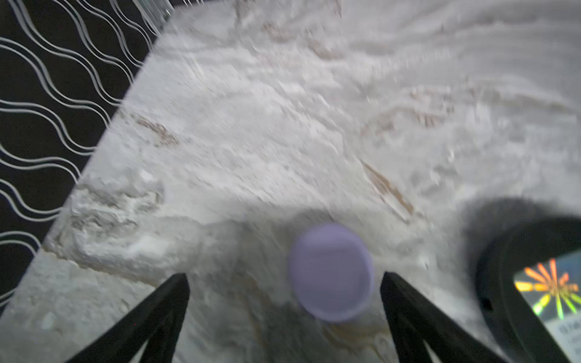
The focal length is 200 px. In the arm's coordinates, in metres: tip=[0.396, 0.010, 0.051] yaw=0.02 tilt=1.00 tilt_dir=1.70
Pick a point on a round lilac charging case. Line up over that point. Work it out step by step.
Round lilac charging case: at (332, 272)
Spot straight below the gripper: (295, 289)
Offset right in the image ≈ 0.022 m
Offset up in the image ≈ 0.008 m
Image right, in the arm's axes = (cos(yaw), sin(yaw)) = (cos(0.02), sin(0.02)) = (1.000, 0.020)
Image up, in the arm's axes = (-sin(yaw), cos(yaw)) = (-0.020, 1.000)
Move = offset right * image right + offset up * image up = 0.022 * (1.000, 0.020) + 0.008 * (-0.020, 1.000) = (0.022, 0.008) m
Target = tip + move = (0.396, 0.010) + (0.022, 0.008) = (0.418, 0.018) m
Distance to move = sqrt(0.022^2 + 0.008^2) = 0.023 m
Lined up to begin with (within 0.02 m)? 0.023 >= 0.02, so no
